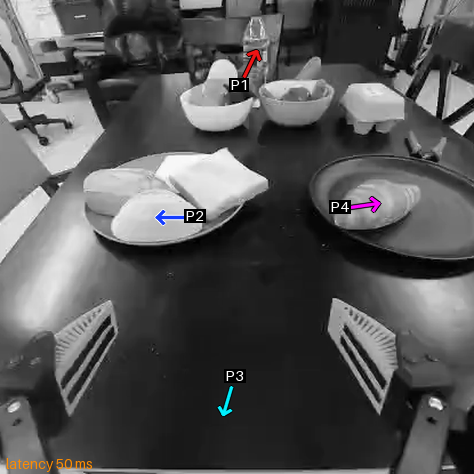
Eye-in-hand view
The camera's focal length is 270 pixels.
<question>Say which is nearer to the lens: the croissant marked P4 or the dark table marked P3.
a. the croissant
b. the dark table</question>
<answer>b</answer>
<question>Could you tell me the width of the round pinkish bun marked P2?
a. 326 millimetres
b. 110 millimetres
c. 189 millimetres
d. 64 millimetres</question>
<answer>d</answer>
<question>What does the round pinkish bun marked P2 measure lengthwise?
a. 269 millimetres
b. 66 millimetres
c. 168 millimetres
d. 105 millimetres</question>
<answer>d</answer>
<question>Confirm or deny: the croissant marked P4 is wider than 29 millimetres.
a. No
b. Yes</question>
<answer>b</answer>
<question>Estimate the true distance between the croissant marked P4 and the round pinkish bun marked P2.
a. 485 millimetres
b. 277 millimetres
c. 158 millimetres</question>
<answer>b</answer>
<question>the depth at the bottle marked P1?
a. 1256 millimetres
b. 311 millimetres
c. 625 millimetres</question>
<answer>c</answer>
